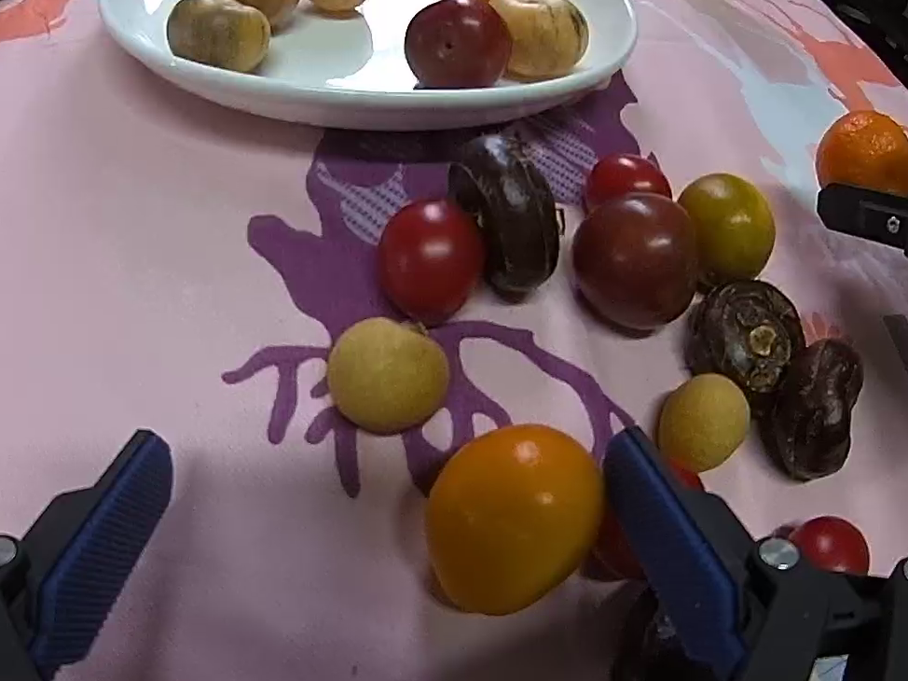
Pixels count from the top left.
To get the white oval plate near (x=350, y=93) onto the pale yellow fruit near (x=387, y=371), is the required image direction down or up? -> down
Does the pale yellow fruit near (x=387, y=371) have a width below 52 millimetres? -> yes
